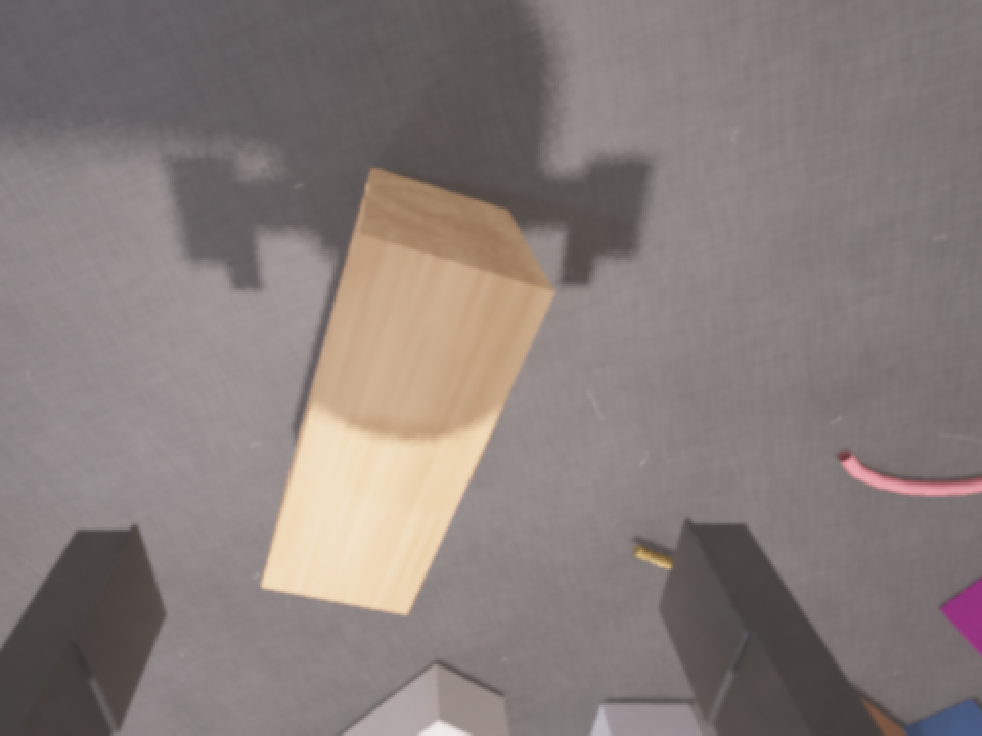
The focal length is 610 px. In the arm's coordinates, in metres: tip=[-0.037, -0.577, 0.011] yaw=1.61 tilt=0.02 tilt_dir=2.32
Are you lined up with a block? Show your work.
Block: pixel (404, 391)
Spot straight below the gripper: (409, 425)
Gap right in the image ≈ -0.002 m
Gap up in the image ≈ 0.009 m
Image right, in the arm's axes = (cos(yaw), sin(yaw)) = (cos(1.61), sin(1.61)) = (-0.039, 0.999)
Image up, in the arm's axes = (-sin(yaw), cos(yaw)) = (-0.999, -0.039)
Move = gap right × image right + gap up × image up = -0.002 × (-0.039, 0.999) + 0.009 × (-0.999, -0.039) = (-0.009, -0.002) m
New position = tip + move = (-0.037, -0.577) + (-0.009, -0.002) = (-0.046, -0.579) m
Length of the move = √((-0.009)² + (-0.002)²) = 0.009 m
Lined up (within 0.02 m)? 0.009 < 0.02, so yes
